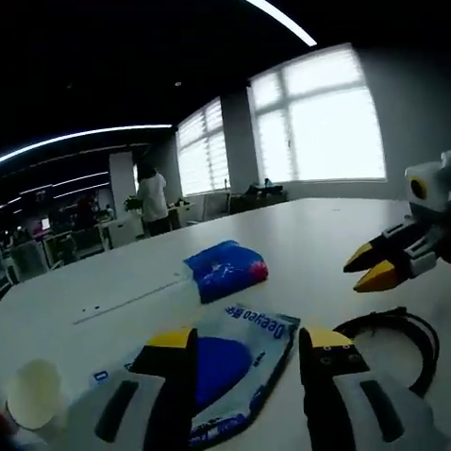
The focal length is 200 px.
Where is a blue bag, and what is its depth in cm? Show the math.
Location: (228, 267)
Endpoints: (195, 280), (259, 254)
Apparent span = √((259 - 195)² + (280 - 254)²) = 69 px
Actual span ≈ 12.2 cm
Distance from the camera = focal length × actual span / apparent span = 200 × 12.2 / 69 = 35.4 cm
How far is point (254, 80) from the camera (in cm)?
235.6
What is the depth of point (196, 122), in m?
3.42
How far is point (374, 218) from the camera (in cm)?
74.2
